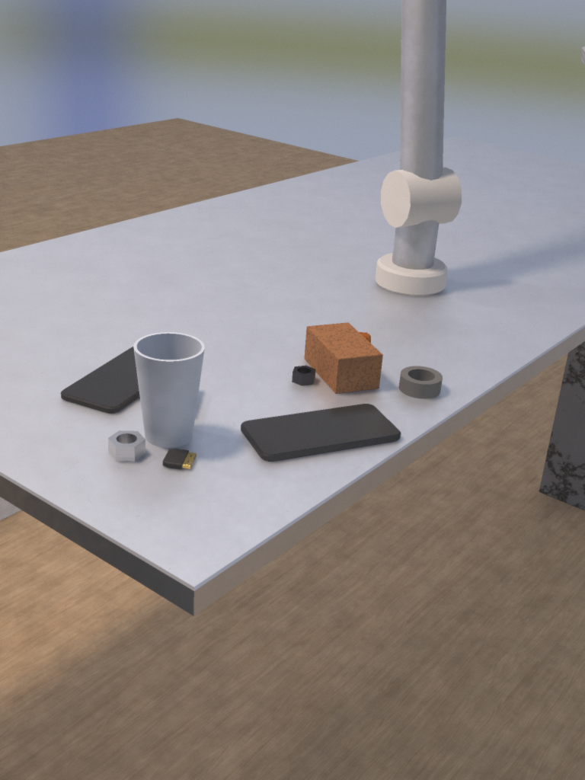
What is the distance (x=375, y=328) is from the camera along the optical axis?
50.85 inches

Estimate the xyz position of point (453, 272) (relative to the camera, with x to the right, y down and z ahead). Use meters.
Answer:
(0.257, -0.188, 1.520)

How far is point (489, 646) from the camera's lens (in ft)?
6.949

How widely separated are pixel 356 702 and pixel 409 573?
0.462 metres

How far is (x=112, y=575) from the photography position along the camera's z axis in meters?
2.257

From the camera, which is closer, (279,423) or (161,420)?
(161,420)

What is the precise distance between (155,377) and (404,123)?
62.8 cm

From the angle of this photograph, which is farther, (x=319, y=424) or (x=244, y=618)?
(x=244, y=618)

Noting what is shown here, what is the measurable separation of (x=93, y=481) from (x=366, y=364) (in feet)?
1.172

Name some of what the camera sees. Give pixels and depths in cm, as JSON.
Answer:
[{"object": "box", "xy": [343, 357], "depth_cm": 109.1}]

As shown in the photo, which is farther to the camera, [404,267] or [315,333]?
[404,267]

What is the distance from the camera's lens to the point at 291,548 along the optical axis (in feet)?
7.861

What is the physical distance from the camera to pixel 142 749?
179.9cm

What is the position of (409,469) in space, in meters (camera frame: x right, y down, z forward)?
(0.341, 0.232, 2.777)

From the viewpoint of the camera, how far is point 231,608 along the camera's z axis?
2.176 meters

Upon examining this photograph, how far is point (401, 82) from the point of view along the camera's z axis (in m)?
1.343

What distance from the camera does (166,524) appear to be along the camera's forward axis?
2.804 feet

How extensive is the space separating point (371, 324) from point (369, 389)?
20.4cm
